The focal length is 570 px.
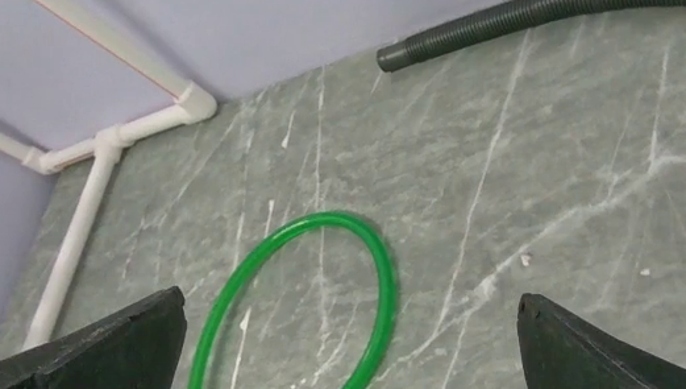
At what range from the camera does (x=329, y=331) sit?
456mm

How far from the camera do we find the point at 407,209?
1.532ft

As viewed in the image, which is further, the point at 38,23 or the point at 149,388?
the point at 38,23

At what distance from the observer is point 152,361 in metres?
0.128

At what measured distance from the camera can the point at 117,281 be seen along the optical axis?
0.681m

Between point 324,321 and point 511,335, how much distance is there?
16.1 centimetres

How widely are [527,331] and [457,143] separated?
34.6 centimetres

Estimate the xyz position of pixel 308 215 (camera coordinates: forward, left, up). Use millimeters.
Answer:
(523, 30, -20)

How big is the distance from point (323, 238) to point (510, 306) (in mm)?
191

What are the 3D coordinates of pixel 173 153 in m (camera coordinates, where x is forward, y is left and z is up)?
(0.739, 0.214, 0.050)

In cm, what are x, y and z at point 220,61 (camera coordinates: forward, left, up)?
(67.1, 13.9, 15.1)

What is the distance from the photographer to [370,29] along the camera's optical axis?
58.2cm

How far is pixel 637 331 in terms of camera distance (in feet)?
1.047

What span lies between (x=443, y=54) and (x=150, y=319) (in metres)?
0.450

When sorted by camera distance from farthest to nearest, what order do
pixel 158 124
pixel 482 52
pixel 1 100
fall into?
pixel 1 100
pixel 158 124
pixel 482 52

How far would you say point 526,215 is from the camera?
15.71 inches

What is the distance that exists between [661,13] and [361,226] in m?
0.274

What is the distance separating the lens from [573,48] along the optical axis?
1.455ft

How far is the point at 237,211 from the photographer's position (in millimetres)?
603

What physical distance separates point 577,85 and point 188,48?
0.427 metres

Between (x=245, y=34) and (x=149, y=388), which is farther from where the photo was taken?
(x=245, y=34)

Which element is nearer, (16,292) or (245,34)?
(245,34)

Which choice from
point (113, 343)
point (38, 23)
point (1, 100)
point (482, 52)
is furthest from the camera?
point (1, 100)
